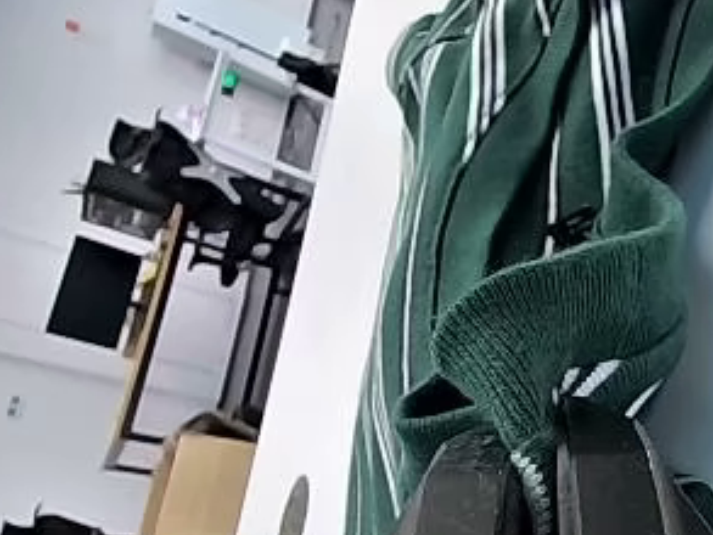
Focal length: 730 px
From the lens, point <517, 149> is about 16.2 cm away.
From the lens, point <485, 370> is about 8.8 cm away.
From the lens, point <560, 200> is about 15.1 cm away.
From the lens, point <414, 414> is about 12.0 cm away.
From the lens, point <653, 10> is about 17.2 cm away.
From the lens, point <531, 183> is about 15.9 cm away.
